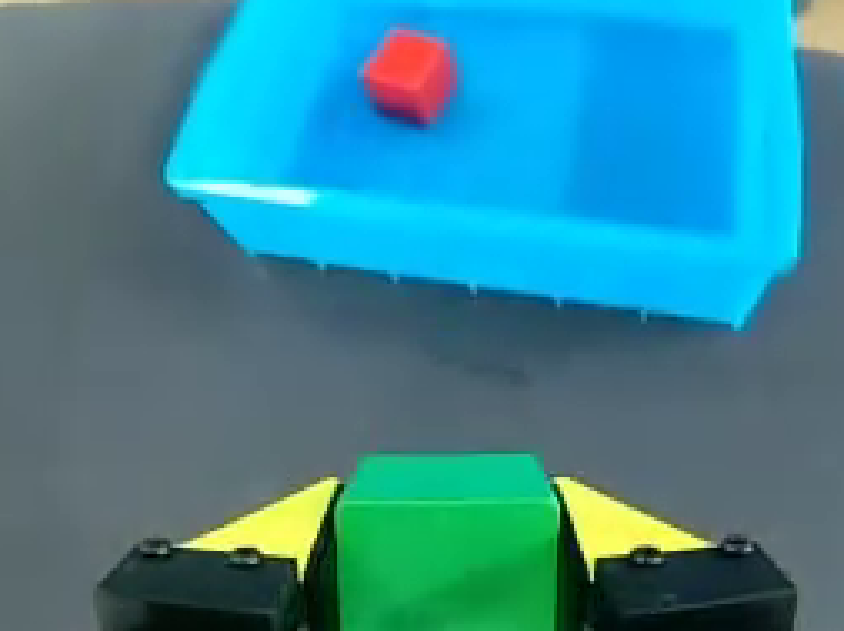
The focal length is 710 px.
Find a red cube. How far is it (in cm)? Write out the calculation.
Position in the image: (408, 75)
Edge pixels: (390, 114), (429, 36)
Apparent size = sqrt((429 - 390)^2 + (114 - 36)^2) = 87 px
Physical size ≈ 3.9 cm
Depth = focal length * physical size / apparent size = 710 * 3.9 / 87 = 31.8 cm
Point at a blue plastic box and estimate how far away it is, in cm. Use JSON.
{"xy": [608, 158], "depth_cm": 29.9}
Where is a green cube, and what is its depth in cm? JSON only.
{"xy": [445, 539], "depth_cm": 9.6}
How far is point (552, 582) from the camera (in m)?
0.10
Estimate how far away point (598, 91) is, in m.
0.32
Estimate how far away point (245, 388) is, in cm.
27.9
